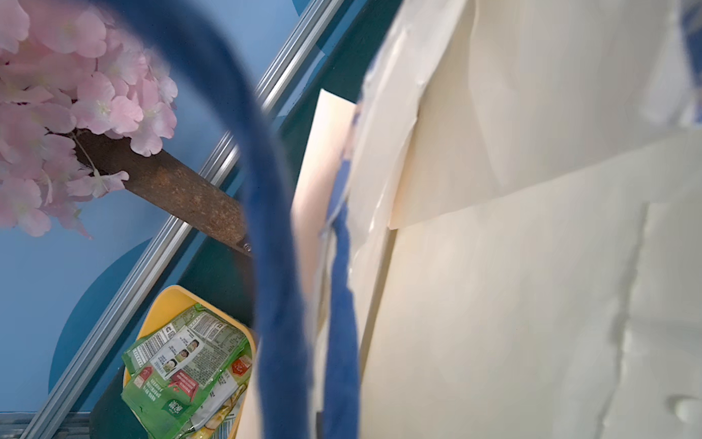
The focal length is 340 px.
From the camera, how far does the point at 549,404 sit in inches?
4.94

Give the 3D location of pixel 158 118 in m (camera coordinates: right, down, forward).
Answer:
(-0.141, -0.069, 0.236)

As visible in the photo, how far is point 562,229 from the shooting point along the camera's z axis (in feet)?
0.393

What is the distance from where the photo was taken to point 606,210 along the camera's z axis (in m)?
0.114

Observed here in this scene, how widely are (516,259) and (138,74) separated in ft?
0.815

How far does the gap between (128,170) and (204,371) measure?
23.2 cm

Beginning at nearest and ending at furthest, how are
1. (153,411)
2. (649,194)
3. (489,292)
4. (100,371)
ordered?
(649,194), (489,292), (153,411), (100,371)

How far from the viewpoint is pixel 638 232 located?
114 millimetres

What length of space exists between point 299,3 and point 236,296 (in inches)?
16.99

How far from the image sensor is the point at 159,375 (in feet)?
1.278

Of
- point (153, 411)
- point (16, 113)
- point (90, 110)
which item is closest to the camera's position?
point (16, 113)

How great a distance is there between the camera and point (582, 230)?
118 mm

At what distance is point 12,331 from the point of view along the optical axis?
1.472 feet

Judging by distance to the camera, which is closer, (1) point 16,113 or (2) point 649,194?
(2) point 649,194

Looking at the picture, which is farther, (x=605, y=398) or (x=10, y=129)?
(x=10, y=129)

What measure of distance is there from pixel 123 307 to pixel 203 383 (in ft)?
0.756

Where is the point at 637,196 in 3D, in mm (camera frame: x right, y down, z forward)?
(84, -6, 110)

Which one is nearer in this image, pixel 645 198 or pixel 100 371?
pixel 645 198

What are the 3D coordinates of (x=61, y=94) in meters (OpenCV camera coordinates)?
(-0.167, -0.068, 0.181)

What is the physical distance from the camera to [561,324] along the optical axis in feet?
0.413

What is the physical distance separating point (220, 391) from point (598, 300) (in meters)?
0.371

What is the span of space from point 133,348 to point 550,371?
48.7 cm

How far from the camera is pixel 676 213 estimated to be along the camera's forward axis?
0.109m
